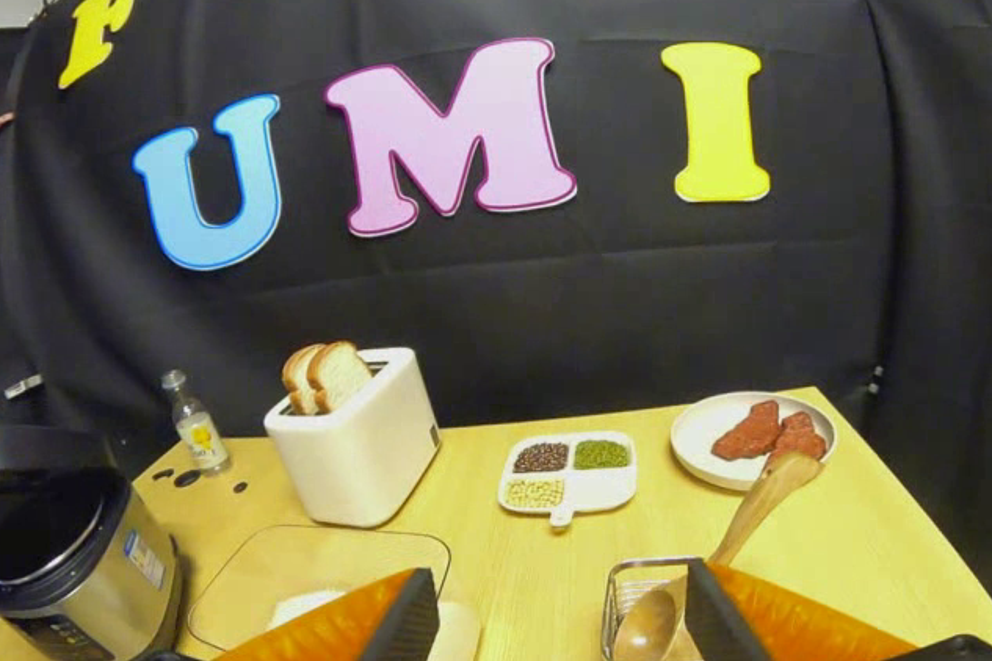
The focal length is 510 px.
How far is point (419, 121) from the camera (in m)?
0.647
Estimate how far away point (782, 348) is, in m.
0.833
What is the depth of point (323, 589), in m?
0.410
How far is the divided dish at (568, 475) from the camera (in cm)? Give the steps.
Real size: about 15.6 cm
Edge pixels: (499, 486), (638, 475)
Size in the image = sqrt((638 - 499)^2 + (486 - 475)^2) = 139 px
Depth = focal length * real size / size in the image = 510 * 15.6 / 139 = 57.2 cm
